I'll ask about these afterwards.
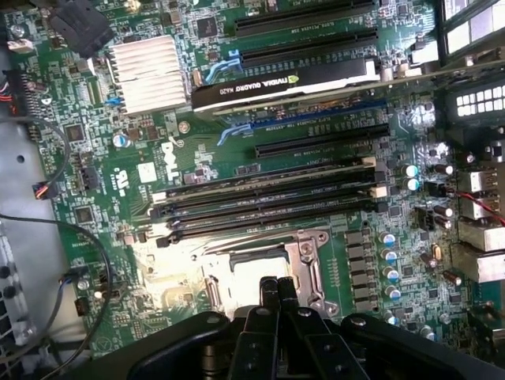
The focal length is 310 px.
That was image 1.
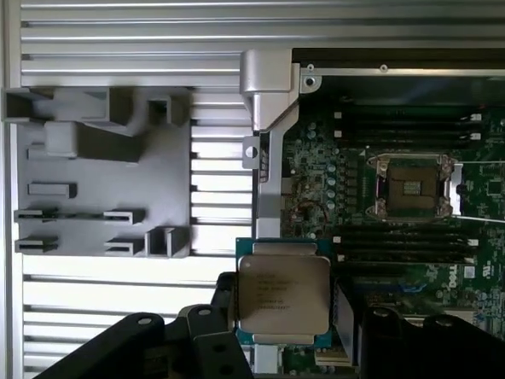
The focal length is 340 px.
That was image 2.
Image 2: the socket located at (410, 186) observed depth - 15 inches.
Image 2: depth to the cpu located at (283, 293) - 6 inches.
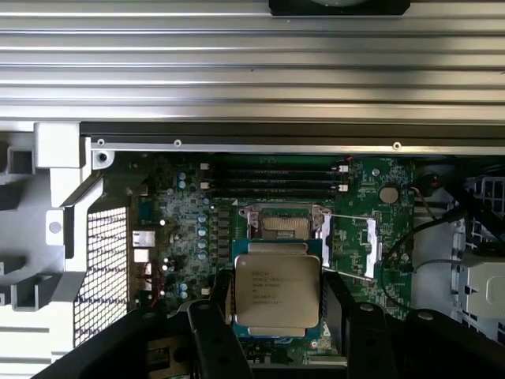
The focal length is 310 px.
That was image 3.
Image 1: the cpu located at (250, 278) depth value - 9 inches.
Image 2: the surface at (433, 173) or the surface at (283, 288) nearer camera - The surface at (283, 288).
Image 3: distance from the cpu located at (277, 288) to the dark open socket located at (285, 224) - 8 inches.
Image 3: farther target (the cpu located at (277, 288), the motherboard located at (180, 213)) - The motherboard.
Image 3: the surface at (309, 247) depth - 6 inches.
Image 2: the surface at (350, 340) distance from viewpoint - 4 inches.
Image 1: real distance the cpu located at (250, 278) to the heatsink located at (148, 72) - 6 inches.
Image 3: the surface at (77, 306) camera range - 8 inches.
